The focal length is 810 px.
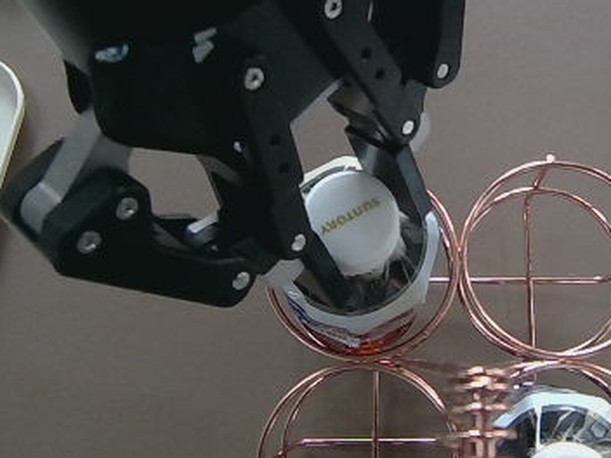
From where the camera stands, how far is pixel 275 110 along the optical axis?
0.642 feet

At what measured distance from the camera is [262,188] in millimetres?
210

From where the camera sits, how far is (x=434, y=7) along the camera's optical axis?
9.02 inches

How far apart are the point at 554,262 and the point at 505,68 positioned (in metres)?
0.13

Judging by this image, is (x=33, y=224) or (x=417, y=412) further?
(x=417, y=412)

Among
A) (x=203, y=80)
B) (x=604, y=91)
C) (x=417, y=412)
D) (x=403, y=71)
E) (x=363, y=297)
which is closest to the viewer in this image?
(x=203, y=80)

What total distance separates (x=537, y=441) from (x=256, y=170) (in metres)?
0.19

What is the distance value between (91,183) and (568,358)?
12.97 inches

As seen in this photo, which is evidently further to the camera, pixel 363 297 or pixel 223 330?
pixel 223 330

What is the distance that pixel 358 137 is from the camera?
0.28 meters

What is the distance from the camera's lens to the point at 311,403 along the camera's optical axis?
0.47m

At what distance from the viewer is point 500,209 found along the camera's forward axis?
484 millimetres

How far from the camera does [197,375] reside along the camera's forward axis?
47.5 cm

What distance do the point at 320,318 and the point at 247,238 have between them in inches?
3.97

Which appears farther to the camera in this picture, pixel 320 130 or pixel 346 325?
pixel 320 130

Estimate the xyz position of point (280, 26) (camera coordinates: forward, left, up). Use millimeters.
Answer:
(189, 6, 48)

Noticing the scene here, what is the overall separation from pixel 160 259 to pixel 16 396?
30.7 centimetres

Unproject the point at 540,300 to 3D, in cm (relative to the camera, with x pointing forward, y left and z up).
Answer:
(47.0, -13.9, -4.3)

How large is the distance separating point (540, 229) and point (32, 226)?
35.0cm

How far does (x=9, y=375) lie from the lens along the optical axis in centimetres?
48.3

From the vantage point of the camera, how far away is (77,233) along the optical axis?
7.55 inches

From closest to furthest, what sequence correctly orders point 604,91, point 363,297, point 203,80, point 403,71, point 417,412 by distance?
point 203,80 < point 403,71 < point 363,297 < point 417,412 < point 604,91

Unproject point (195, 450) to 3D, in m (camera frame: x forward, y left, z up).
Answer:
(0.467, 0.060, -0.122)
